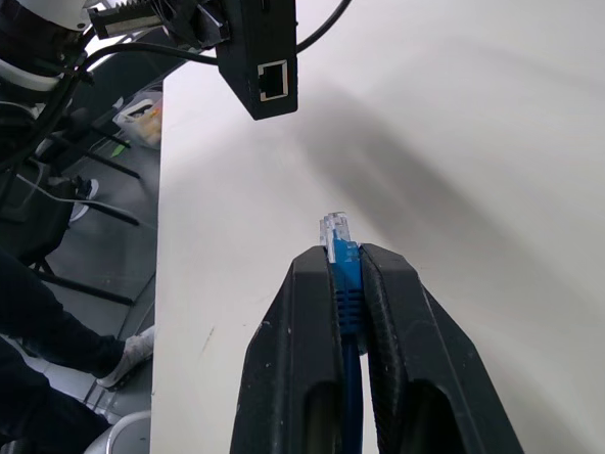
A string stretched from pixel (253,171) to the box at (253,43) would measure 21.1 cm.
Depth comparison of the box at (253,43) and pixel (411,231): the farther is pixel (411,231).
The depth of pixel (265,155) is 35.9 cm.
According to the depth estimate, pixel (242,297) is 26.5 cm from the camera.
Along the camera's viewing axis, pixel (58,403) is 87.7 cm out.
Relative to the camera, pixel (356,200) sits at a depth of 27.5 cm.
